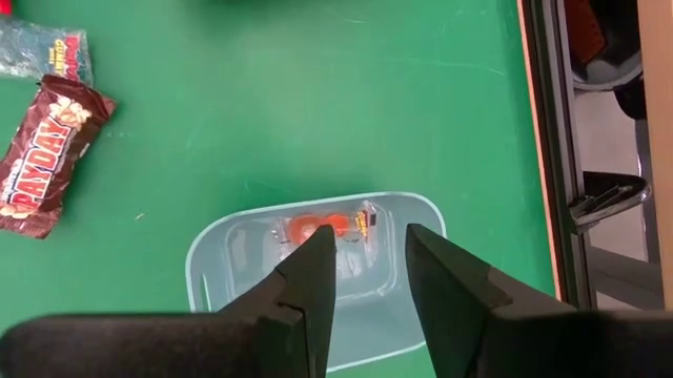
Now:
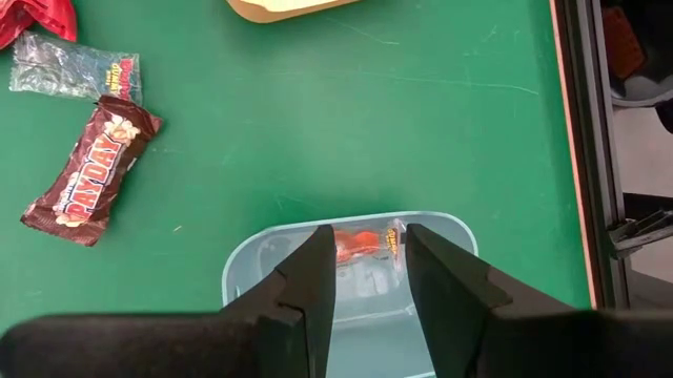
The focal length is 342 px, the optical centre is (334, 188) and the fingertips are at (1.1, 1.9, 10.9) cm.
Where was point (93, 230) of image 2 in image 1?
[44, 221]
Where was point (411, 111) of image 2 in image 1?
[380, 91]
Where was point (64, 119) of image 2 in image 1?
[3, 101]
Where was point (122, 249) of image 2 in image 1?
[79, 240]
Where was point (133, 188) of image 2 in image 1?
[87, 175]
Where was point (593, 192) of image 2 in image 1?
[556, 172]
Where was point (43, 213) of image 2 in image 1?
out of view
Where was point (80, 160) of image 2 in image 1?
[23, 145]
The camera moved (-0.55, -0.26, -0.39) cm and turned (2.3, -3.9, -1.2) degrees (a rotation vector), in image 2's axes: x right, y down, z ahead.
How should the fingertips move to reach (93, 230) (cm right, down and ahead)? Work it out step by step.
Match in image 1: (44, 221)
Lens distortion: small
Corrected for the turn = (44, 221) rotated by (-2.3, 3.9, 1.2) degrees = (80, 227)
Disparity in x = 80 - 93 = -13 px
Pixels from centre = 80 - 334 = -254 px
Depth = (focal length × move right - pixels from centre × move ahead) / disparity = (342 × (-0.55) - (-254) × (-0.39)) / (-13) = (-188.1 - 99.06) / (-13) = -287.16 / (-13) = 22.1 cm
Right of the camera ≈ -15.8 cm
Down from the camera ≈ 2.8 cm
From the fingertips = (right, down, depth) - fingertips = (-15.8, 2.8, 22.1) - (1.1, 1.9, 10.9) = (-16.9, 0.9, 11.2) cm
Between the fingers? no
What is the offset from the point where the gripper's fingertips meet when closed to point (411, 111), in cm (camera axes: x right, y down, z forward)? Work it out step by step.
Match in image 1: (380, 91)
Lens distortion: small
Corrected for the turn = (380, 91) rotated by (-2.3, 3.9, 1.2) degrees = (405, 106)
Disparity in x = 405 - 411 = -6 px, too small to triangulate
Depth by eye ≈ 25.9 cm
Right of the camera = (x - centre x) × depth / focal length = (411 - 334) × 25.9 / 342 = 5.8 cm
Down from the camera = (y - centre y) × depth / focal length = (111 - 188) × 25.9 / 342 = -5.8 cm
From the fingertips = (right, down, depth) - fingertips = (5.8, -5.8, 25.9) - (1.1, 1.9, 10.9) = (4.7, -7.7, 15.0) cm
Between the fingers? no
